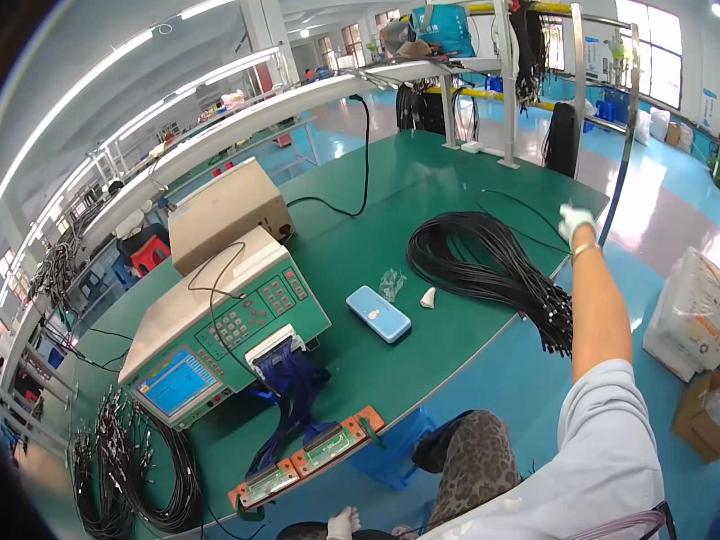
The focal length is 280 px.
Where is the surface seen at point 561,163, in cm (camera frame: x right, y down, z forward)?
(89.3, -49.4, 93.2)

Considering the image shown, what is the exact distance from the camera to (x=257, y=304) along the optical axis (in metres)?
0.434

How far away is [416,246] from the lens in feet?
2.341

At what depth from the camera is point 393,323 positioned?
1.799 ft

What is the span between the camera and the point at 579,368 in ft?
0.794

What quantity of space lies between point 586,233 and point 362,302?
47.8 centimetres

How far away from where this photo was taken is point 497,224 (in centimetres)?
67.9

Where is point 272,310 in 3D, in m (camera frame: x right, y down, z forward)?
(-0.149, 0.068, 0.448)

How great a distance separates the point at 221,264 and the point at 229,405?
1.060 feet

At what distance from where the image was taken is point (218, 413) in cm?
48.8

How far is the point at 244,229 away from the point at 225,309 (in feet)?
1.543

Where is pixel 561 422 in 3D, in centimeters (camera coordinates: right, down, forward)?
(23.5, 18.3, 22.5)

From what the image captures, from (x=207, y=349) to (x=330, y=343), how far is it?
0.884 feet

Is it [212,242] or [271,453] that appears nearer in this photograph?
[271,453]

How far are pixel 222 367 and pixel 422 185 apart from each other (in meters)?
0.890

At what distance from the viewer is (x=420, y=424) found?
69.5 cm

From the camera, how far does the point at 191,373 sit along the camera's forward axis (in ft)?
1.327

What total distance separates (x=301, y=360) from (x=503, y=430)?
0.472 meters

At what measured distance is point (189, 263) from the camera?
29.07 inches
